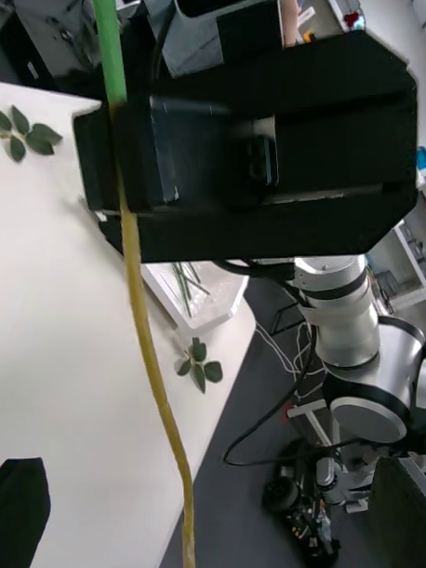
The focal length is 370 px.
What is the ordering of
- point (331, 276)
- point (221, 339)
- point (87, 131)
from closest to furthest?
1. point (87, 131)
2. point (331, 276)
3. point (221, 339)

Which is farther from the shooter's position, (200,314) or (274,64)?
(200,314)

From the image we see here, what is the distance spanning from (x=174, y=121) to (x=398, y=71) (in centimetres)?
6.5

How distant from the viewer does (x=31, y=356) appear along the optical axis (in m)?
0.45

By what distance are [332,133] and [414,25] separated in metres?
5.52

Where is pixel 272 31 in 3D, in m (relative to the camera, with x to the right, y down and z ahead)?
(0.025, -0.106, 0.152)

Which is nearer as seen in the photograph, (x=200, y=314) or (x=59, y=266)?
(x=59, y=266)

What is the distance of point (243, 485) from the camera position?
2000 mm

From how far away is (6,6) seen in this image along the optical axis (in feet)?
6.86

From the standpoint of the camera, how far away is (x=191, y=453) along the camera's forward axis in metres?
0.61

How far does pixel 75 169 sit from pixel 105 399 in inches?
17.16

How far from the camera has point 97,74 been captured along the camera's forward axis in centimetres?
210.1

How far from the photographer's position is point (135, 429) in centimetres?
53.2

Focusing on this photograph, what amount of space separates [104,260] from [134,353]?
17.5 centimetres

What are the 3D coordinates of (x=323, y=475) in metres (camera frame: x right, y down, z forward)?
(0.647, 1.126, 2.120)

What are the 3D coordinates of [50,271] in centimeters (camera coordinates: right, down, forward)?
(-23.9, -1.8, 53.4)

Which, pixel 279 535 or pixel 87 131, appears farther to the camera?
pixel 279 535

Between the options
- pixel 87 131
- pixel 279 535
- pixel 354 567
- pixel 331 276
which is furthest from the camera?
pixel 354 567

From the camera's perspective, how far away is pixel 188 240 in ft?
0.45

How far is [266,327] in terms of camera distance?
322.5cm

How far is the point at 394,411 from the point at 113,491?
0.35 meters

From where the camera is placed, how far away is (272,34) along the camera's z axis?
0.15 metres

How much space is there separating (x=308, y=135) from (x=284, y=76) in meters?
0.02
